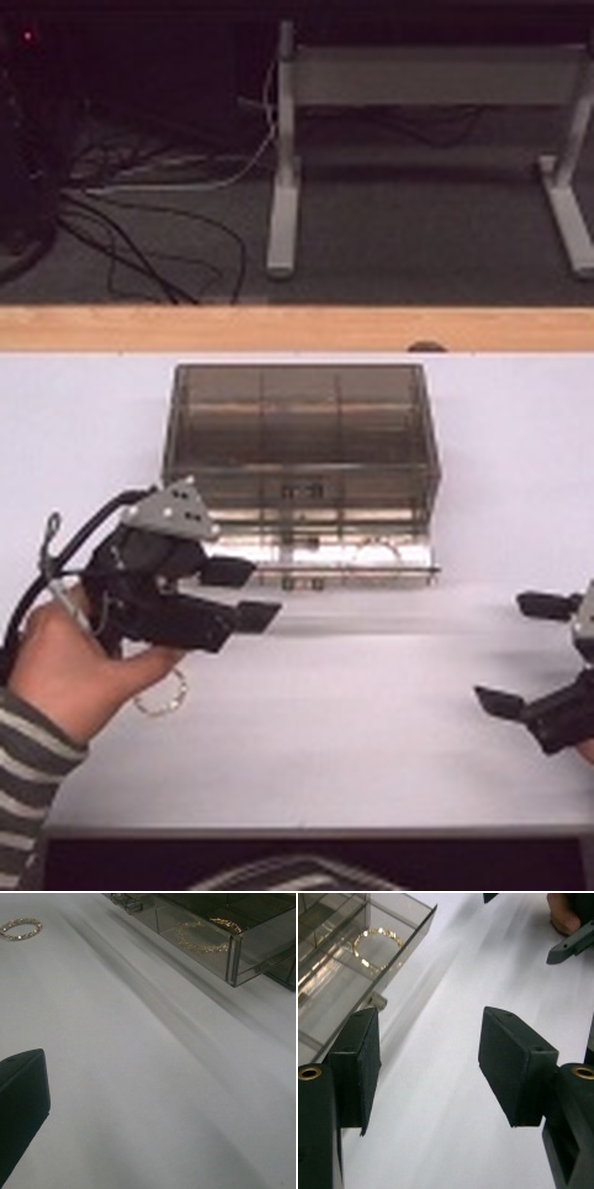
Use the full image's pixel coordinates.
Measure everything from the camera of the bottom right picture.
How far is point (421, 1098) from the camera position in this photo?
0.212 meters

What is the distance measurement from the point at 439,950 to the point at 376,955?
0.068 m

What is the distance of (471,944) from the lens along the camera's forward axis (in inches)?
11.98

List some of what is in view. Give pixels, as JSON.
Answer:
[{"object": "gold bracelet", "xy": [377, 945]}]

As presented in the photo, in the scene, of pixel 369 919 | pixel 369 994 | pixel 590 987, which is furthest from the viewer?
pixel 590 987

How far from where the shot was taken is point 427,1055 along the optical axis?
0.230 meters

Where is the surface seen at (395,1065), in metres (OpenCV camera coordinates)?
(-0.043, 0.020, 0.218)

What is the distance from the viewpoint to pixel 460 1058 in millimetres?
237

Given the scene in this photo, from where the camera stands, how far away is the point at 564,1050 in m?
0.272

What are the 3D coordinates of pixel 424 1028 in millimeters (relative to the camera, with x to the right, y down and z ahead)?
(-20, -12, 241)

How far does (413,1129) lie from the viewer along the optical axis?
20.0 centimetres

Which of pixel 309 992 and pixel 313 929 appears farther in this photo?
pixel 309 992

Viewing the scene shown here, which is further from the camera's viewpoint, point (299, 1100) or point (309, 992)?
point (309, 992)

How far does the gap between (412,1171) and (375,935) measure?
0.227 m

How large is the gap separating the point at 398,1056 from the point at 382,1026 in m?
0.031

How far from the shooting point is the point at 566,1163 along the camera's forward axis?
2.82 inches

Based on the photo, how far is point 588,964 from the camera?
33.8 centimetres

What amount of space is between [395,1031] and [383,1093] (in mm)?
56
